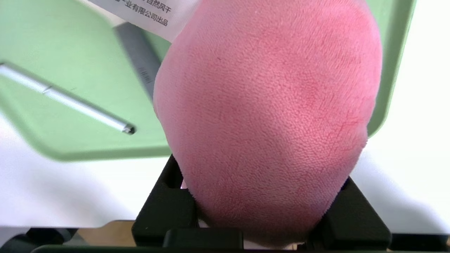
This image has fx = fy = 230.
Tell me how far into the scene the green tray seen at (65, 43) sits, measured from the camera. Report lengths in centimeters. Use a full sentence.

Looking through the camera, the green tray seen at (65, 43) is about 20 centimeters away.

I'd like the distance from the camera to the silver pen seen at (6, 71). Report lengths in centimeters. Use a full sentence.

From where the picture was taken, the silver pen seen at (6, 71) is about 22 centimeters away.

